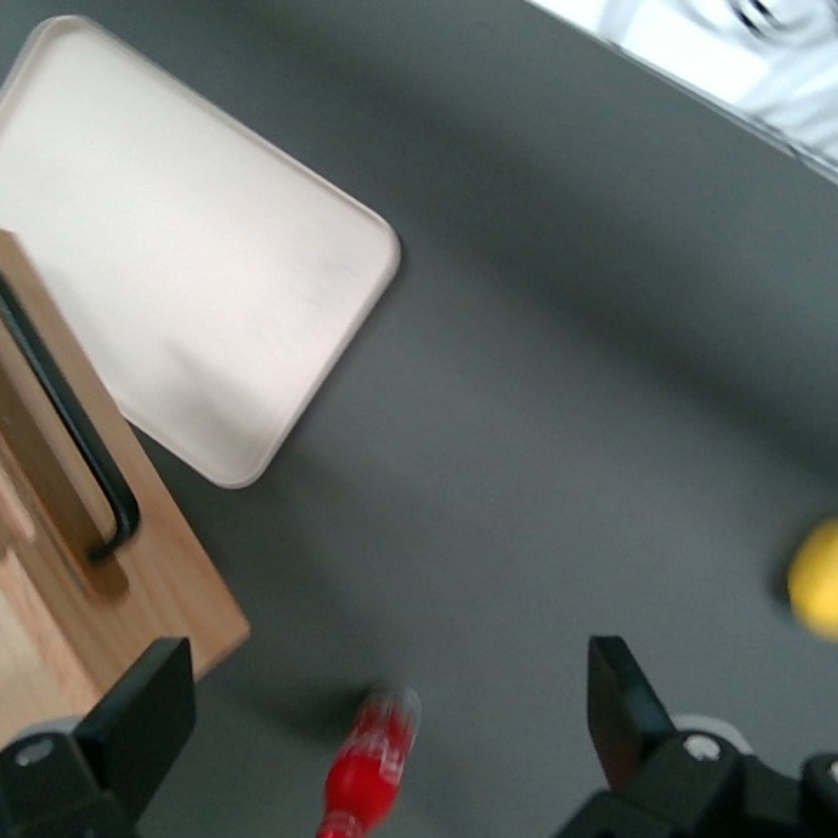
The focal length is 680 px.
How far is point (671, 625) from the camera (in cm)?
55.3
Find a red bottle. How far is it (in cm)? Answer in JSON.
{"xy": [367, 769], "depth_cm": 46.0}
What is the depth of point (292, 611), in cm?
59.3
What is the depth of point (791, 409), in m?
0.534
